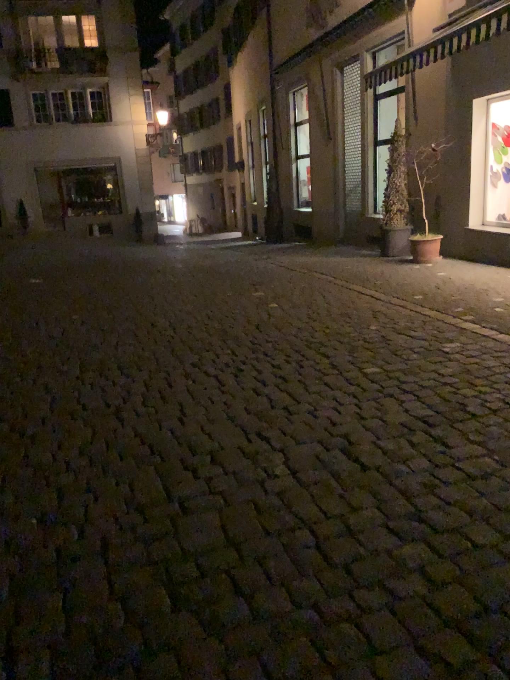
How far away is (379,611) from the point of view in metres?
1.74

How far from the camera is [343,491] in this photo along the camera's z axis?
2.44 m

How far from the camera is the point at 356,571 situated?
1.92m

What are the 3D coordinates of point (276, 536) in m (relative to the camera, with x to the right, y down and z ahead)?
(0.09, 0.78, 2.16)

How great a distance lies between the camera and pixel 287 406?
340cm

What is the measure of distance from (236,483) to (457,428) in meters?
1.24

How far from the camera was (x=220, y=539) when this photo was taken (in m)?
2.15

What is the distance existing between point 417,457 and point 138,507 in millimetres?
1317

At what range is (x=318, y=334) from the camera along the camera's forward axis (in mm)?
4906

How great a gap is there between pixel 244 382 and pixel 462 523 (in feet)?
6.30

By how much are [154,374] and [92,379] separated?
43cm

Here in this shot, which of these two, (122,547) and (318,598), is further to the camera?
(122,547)

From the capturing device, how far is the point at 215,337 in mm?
4949

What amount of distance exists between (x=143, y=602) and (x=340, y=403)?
1855mm

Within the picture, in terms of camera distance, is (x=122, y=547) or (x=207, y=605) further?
(x=122, y=547)

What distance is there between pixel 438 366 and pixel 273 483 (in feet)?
6.37

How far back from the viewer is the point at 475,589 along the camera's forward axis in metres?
1.82

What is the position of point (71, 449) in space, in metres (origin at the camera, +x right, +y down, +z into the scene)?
(-0.96, 0.62, 2.99)

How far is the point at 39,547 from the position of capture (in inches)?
85.1

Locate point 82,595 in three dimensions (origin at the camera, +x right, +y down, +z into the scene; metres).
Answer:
(-0.57, 0.87, 1.88)
